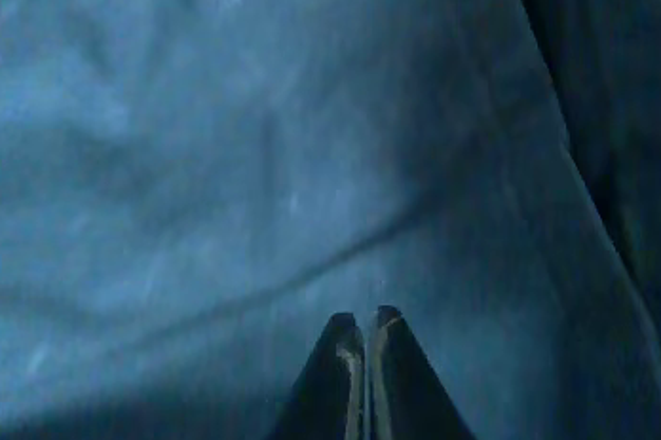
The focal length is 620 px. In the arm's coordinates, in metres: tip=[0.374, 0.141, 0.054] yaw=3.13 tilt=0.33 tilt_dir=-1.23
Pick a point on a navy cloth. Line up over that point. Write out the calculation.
Navy cloth: pixel (141, 82)
Where the gripper would land: (393, 237)
Offset right in the picture ≈ -0.066 m
Offset up in the picture ≈ 0.040 m
Picture right, in the arm's axes = (cos(yaw), sin(yaw)) = (cos(3.13), sin(3.13)) = (-1.000, 0.012)
Picture up, in the arm's axes = (-sin(yaw), cos(yaw)) = (-0.012, -1.000)
Move = offset right * picture right + offset up * picture up = -0.066 * (-1.000, 0.012) + 0.040 * (-0.012, -1.000) = (0.066, -0.041) m
Target = tip + move = (0.374, 0.141) + (0.066, -0.041) = (0.440, 0.100) m
Length of the move = sqrt(0.066^2 + (-0.041)^2) = 0.078 m
Lined up to begin with (within 0.02 m)? 0.078 >= 0.02, so no
